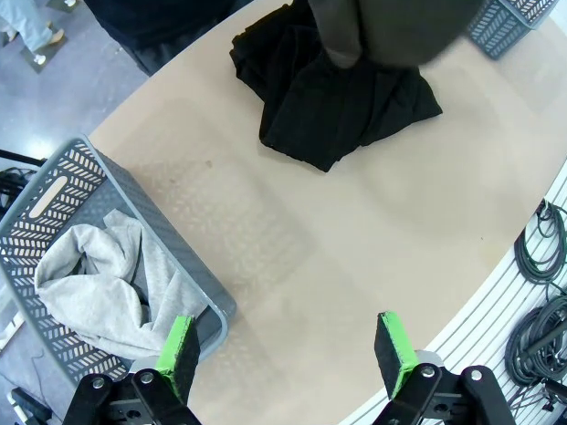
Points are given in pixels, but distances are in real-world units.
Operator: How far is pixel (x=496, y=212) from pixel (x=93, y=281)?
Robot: Looks like 58.3 cm.
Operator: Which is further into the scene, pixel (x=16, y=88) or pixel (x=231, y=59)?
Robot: Pixel (x=16, y=88) is further.
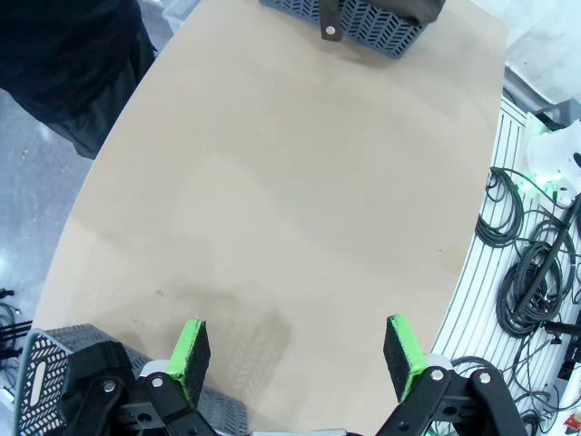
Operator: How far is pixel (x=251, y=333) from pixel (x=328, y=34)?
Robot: Looks like 46.2 cm.
